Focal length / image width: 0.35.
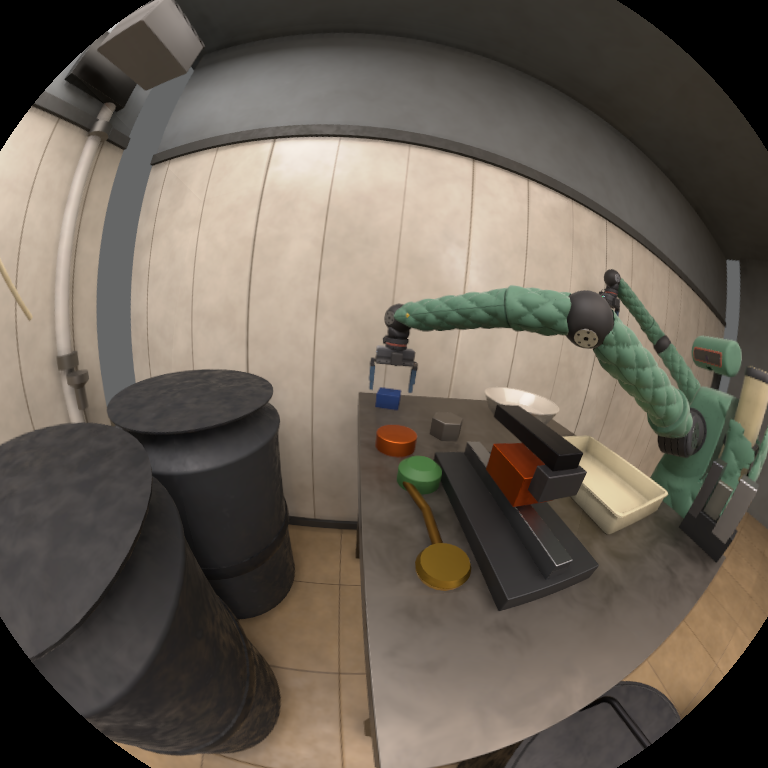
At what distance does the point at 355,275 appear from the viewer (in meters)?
0.945

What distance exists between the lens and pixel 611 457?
1.650 ft

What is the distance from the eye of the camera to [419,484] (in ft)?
1.415

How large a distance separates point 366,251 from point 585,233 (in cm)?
111.2

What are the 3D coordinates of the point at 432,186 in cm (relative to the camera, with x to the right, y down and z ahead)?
(19.2, -78.1, 86.1)

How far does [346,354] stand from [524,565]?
90.6cm

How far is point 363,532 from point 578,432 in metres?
1.481

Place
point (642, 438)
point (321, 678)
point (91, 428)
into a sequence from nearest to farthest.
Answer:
point (91, 428)
point (321, 678)
point (642, 438)

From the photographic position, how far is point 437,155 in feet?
2.679

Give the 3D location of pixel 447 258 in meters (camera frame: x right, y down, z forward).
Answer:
(0.246, -0.487, 0.954)

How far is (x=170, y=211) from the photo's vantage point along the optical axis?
2.484 ft

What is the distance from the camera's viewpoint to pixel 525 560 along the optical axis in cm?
25.8

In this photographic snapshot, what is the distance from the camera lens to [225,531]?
556mm

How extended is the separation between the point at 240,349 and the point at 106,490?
861 mm

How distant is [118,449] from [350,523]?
1.180 m

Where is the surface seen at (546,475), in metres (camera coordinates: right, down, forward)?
(0.198, 0.111, 0.275)

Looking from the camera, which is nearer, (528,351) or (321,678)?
(321,678)

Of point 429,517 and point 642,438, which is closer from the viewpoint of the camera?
point 429,517

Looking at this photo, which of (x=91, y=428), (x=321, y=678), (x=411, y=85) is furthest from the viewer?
(x=411, y=85)

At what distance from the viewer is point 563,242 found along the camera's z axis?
957 millimetres

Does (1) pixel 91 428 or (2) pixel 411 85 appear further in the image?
(2) pixel 411 85

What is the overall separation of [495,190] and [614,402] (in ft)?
4.549

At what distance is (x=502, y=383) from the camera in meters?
1.125
